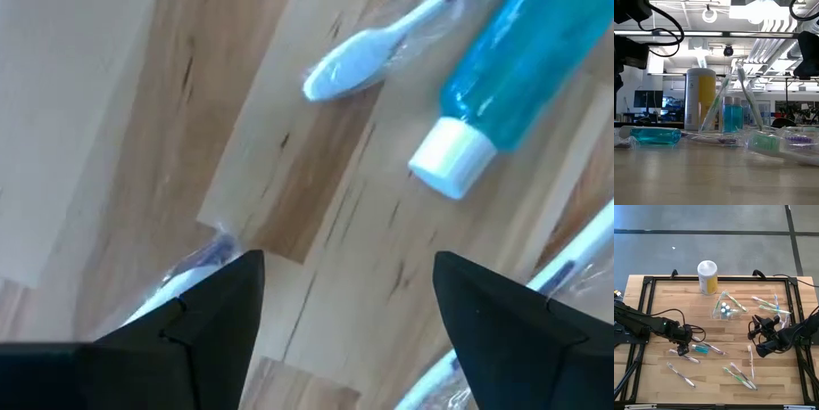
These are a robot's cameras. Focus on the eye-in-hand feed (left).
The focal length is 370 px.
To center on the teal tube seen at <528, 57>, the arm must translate right.
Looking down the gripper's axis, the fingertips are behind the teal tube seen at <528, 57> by 36 mm.
